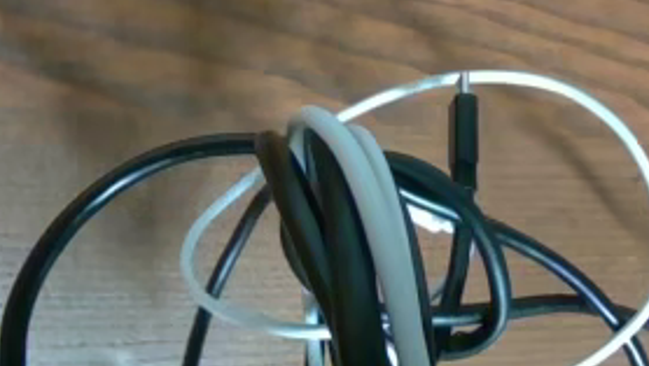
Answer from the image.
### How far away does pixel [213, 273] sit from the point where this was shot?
10.2 inches.

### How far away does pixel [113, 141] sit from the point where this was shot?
9.9 inches.

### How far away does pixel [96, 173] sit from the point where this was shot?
9.8 inches.

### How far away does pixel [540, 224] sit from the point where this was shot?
12.2 inches.

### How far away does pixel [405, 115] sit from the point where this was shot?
11.2 inches.

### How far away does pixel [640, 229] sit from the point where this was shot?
12.9 inches.

